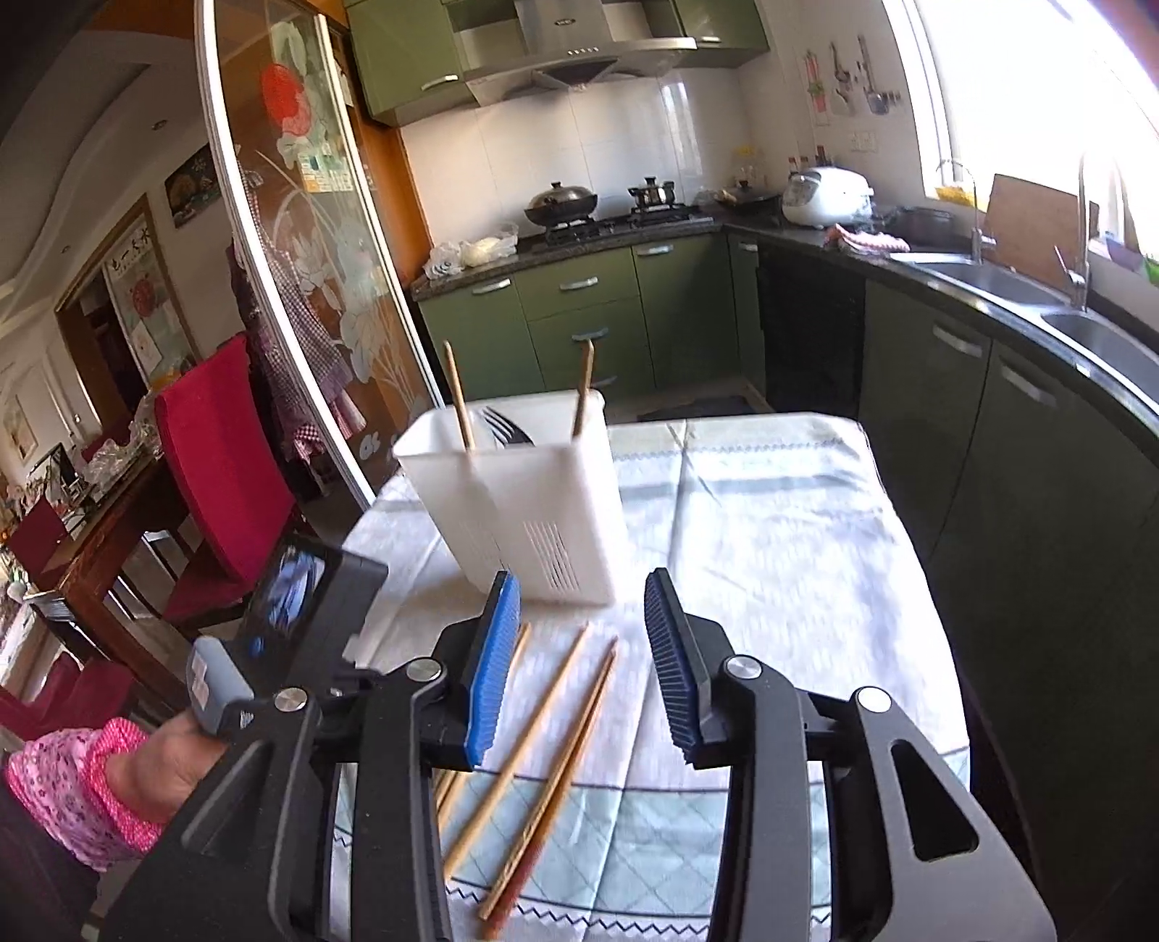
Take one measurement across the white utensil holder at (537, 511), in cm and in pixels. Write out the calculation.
Actual span ≈ 16.1 cm
Opposite edges: (495, 399), (527, 598)
Apparent span = sqrt((527 - 495)^2 + (598 - 399)^2) = 202 px
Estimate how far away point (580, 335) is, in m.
1.761
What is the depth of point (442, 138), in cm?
162.7
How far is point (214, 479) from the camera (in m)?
0.828
